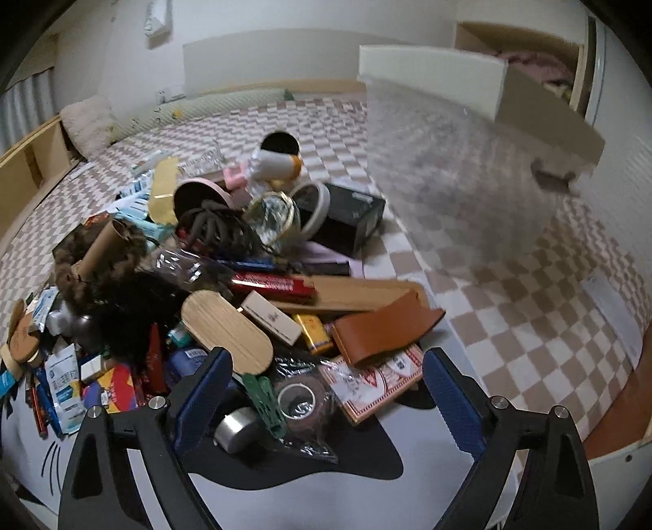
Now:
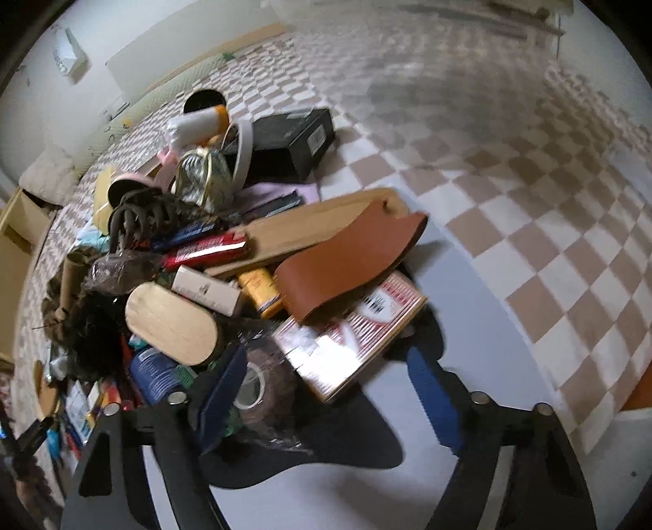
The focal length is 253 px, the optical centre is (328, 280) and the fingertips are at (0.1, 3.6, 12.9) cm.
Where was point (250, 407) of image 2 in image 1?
[298, 418]
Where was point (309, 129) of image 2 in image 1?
[371, 216]
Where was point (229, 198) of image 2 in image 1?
[293, 247]
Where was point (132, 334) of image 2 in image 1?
[177, 328]
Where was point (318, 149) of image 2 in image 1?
[370, 232]
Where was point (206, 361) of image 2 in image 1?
[258, 375]
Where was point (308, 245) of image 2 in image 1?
[359, 310]
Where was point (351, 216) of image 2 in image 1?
[391, 297]
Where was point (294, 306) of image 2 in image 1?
[349, 352]
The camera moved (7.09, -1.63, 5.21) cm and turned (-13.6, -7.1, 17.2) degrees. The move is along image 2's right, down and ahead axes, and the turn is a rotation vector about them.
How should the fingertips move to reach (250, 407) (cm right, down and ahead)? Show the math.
Same point in image 1: (298, 418)
Lens distortion: too large to triangulate
Estimated depth ≈ 12.7 cm
Right of the camera ≈ -4.5 cm
Down from the camera ≈ 7.3 cm
From the fingertips = (right, down, depth) − fingertips = (-4.5, 7.3, 12.7) − (0.1, 3.6, 12.9) = (-4.6, 3.7, -0.2) cm
Is that point where the fingertips would close? no
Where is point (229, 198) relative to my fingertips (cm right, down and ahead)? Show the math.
Same point in image 1: (293, 247)
Lens distortion: too large to triangulate
Estimated depth ≈ 22.1 cm
Right of the camera ≈ -9.5 cm
Down from the camera ≈ -7.9 cm
From the fingertips = (right, down, depth) − fingertips = (-9.5, -7.9, 22.1) − (0.1, 3.6, 12.9) = (-9.6, -11.5, 9.2) cm
Is that point where the fingertips would close? no
